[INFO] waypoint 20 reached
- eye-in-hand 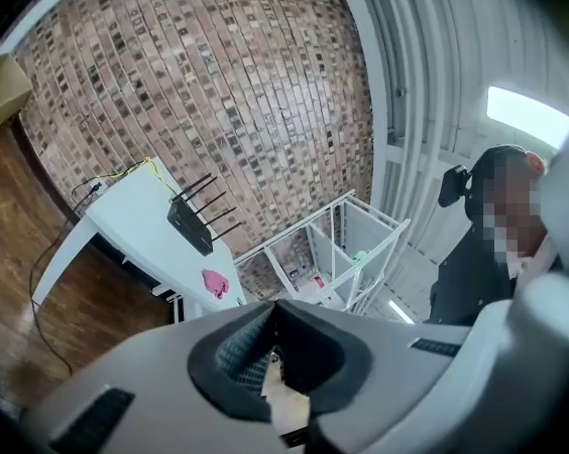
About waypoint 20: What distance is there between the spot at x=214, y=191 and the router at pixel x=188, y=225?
Around 16.3 inches
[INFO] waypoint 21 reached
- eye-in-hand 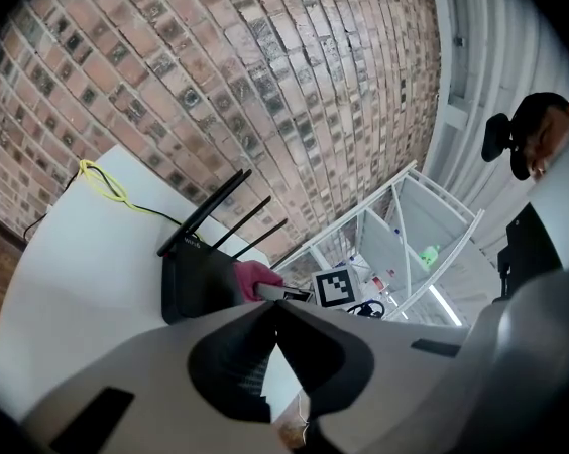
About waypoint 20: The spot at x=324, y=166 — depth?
Around 46.5 inches
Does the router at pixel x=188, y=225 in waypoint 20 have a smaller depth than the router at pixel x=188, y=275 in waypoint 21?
No
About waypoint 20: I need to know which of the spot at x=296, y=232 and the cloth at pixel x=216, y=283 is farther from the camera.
The spot at x=296, y=232
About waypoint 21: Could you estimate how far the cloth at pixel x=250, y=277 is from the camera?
Around 11.6 inches
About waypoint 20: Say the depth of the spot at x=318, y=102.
Around 33.6 inches
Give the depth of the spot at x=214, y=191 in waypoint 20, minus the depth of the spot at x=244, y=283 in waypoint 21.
22.9 inches
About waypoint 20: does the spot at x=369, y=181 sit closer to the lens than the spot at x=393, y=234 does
No
